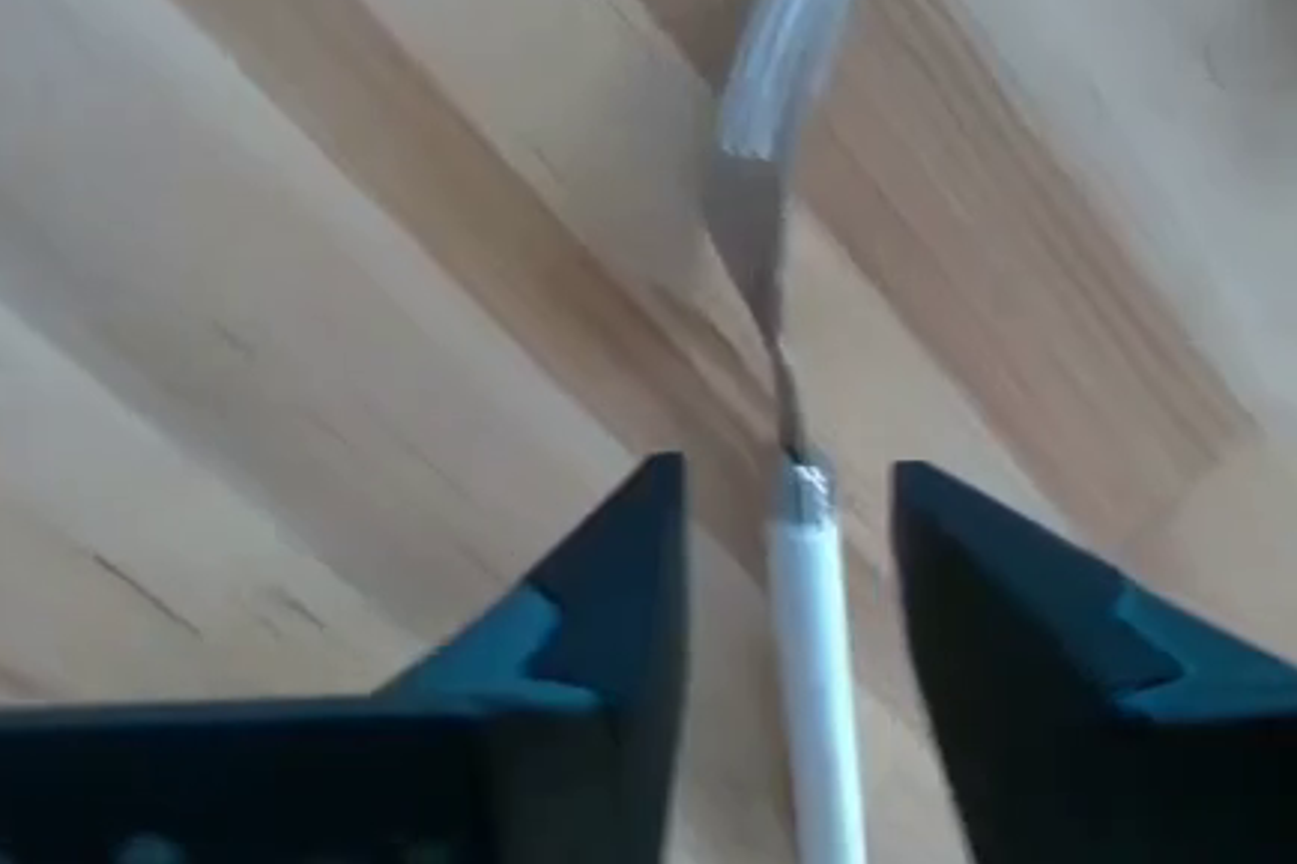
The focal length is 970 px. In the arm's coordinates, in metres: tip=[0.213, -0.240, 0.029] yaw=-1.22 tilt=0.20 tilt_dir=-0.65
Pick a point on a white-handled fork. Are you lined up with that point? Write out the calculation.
White-handled fork: at (778, 360)
Where the gripper would land: (748, 385)
Gap right in the picture ≈ 0.005 m
Gap up in the picture ≈ 0.004 m
Picture right, in the arm's axes = (cos(yaw), sin(yaw)) = (cos(-1.22), sin(-1.22)) = (0.344, -0.939)
Picture up, in the arm's axes = (-sin(yaw), cos(yaw)) = (0.939, 0.344)
Move = gap right × picture right + gap up × picture up = 0.005 × (0.344, -0.939) + 0.004 × (0.939, 0.344) = (0.005, -0.003) m
New position = tip + move = (0.213, -0.240) + (0.005, -0.003) = (0.218, -0.243) m
Distance to move = √(0.005² + (-0.003)²) = 0.006 m
Lined up (within 0.02 m)? 0.006 < 0.02, so yes
